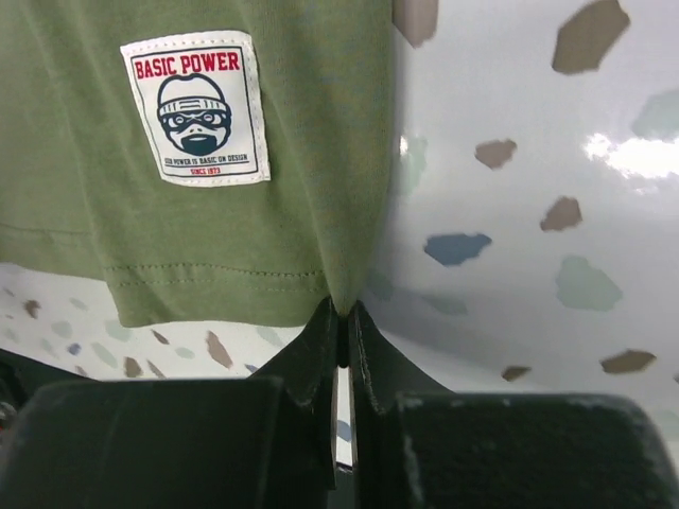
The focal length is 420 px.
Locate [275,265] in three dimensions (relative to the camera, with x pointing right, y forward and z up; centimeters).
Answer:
(-2.5, 14.4, -0.2)

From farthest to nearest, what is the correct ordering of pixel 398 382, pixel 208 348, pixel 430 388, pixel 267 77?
pixel 208 348
pixel 267 77
pixel 398 382
pixel 430 388

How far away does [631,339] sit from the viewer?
4.68 inches

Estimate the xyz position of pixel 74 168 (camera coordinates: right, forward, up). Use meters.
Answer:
(-0.106, 0.160, 0.036)

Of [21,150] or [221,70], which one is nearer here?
[221,70]

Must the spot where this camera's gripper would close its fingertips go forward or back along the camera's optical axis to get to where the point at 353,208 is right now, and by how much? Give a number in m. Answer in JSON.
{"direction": "back", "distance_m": 0.027}

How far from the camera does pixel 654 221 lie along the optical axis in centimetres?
10.2

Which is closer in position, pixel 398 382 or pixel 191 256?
pixel 398 382

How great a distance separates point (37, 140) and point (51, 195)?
2.4 cm

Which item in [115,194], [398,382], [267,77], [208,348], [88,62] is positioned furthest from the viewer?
[208,348]

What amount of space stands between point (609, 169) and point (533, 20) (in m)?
0.040

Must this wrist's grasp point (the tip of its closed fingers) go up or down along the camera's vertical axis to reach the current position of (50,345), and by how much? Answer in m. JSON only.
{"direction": "down", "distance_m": 0.035}

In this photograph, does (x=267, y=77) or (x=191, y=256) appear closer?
(x=267, y=77)

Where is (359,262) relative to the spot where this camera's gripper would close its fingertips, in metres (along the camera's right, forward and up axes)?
(0.005, -0.019, 0.017)

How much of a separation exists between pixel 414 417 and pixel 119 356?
24.4 centimetres

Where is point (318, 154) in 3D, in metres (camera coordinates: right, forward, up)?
(-0.008, 0.115, 0.030)

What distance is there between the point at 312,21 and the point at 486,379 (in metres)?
0.123

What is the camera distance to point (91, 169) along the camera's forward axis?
15.0 centimetres

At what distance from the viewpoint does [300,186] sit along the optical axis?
0.425 feet

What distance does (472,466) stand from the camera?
0.030 metres

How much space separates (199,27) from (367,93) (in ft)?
0.162

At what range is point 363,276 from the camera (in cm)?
13.7

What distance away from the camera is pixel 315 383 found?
76 mm

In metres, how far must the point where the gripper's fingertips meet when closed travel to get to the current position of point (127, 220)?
0.087

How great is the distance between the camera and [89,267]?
0.622 feet

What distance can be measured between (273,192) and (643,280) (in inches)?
4.26

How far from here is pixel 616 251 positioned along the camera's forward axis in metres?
0.109
